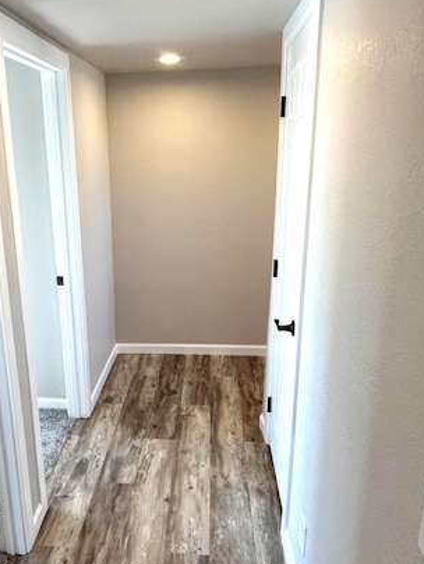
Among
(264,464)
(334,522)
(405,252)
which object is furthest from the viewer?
(264,464)

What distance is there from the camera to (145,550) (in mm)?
2007

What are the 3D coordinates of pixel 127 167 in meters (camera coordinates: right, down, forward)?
(-0.66, -0.87, 3.57)

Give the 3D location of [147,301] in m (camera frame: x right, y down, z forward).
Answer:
(-0.56, 0.16, 3.85)

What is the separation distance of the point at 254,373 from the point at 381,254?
8.89ft

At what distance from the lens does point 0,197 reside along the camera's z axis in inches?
65.9

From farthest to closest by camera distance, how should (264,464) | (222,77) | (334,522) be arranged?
1. (222,77)
2. (264,464)
3. (334,522)

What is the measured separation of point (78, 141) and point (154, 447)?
1834 millimetres

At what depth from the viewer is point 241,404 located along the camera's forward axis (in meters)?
3.24

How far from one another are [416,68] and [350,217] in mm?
440

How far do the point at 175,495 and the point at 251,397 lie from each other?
1097 mm

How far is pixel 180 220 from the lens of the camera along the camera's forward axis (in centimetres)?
367

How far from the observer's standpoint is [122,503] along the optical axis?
2.27 m

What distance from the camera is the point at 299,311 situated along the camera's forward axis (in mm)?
1923

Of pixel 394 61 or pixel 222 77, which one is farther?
pixel 222 77

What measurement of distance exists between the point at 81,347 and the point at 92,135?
4.52ft

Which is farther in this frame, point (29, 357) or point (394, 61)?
point (29, 357)

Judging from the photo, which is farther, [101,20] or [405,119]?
[101,20]

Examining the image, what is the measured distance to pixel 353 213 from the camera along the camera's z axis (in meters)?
1.28

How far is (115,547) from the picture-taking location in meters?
2.01

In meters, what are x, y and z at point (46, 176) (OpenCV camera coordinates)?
(-1.00, -0.63, 2.73)

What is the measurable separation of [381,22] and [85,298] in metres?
2.24

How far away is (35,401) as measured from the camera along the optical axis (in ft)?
6.67
